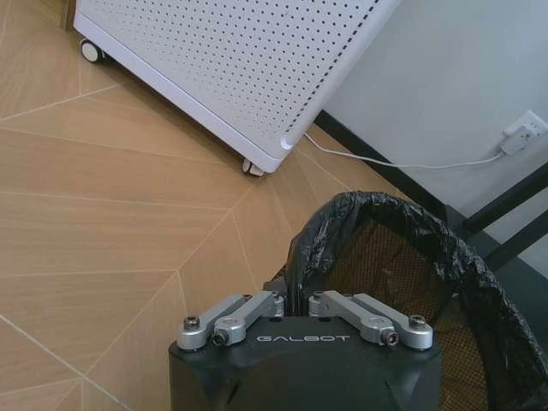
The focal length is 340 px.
**If I'm looking through this camera, how far away is the point at (496, 134)?
1. 0.51m
2. 4.03m
3. 2.03m
4. 1.02m**
4

**If I'm looking through this camera, how far away is the point at (252, 213)?
1. 0.37m
2. 0.74m
3. 0.53m**
2

**If I'm looking through this camera, how far away is the point at (241, 150)?
1. 0.21m
2. 0.76m
3. 1.44m
4. 0.40m**
2

